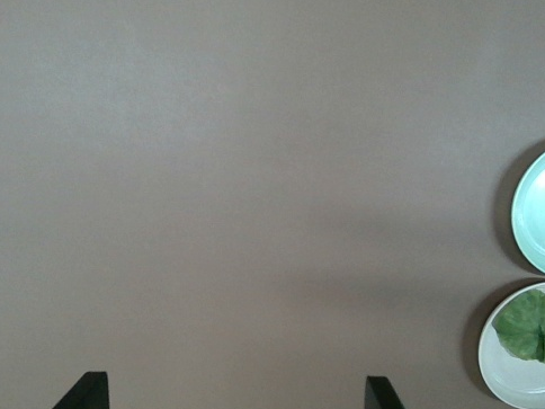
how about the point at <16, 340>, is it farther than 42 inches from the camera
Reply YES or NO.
NO.
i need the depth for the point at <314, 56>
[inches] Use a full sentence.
Relative to the camera, the point at <314, 56> sits at a depth of 22.8 inches.
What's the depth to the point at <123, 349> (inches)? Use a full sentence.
In this image, the depth of the point at <123, 349> is roughly 24.4 inches.
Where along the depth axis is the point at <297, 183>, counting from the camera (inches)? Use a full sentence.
In this image, the depth of the point at <297, 183> is roughly 23.6 inches.
